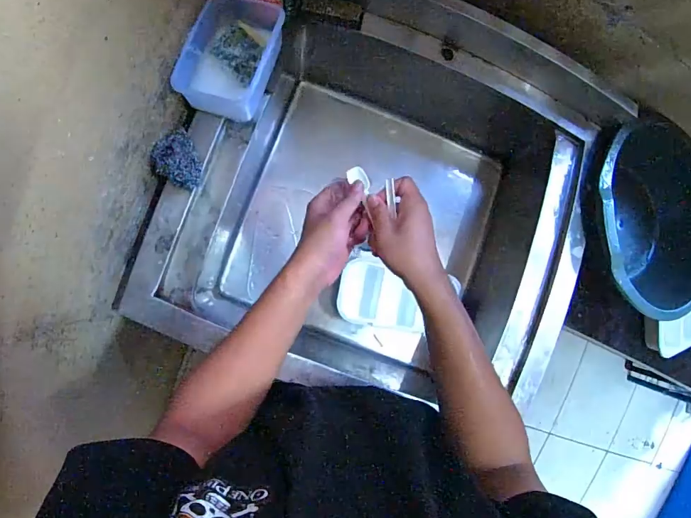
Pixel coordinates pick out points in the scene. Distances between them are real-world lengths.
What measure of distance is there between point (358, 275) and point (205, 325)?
13.36 inches

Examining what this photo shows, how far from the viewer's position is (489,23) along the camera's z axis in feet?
1.959

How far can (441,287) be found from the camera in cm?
44.9

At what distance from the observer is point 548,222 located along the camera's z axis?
2.262ft

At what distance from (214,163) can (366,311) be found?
41.8 cm

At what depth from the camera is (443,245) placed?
2.928 ft

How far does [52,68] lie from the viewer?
0.933 feet

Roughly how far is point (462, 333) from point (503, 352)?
0.945ft

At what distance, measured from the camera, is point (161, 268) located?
59.9cm

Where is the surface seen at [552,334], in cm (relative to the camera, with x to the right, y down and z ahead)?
(35.3, 12.2, 66.7)

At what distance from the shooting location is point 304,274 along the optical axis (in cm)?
46.9

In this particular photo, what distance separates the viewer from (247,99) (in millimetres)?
575

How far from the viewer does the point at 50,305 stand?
1.385ft

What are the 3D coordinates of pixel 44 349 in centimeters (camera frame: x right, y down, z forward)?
(-36.3, 11.4, 43.4)

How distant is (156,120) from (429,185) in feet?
1.835

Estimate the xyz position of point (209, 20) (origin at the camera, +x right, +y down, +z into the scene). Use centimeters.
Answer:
(-18.0, -34.5, 53.7)
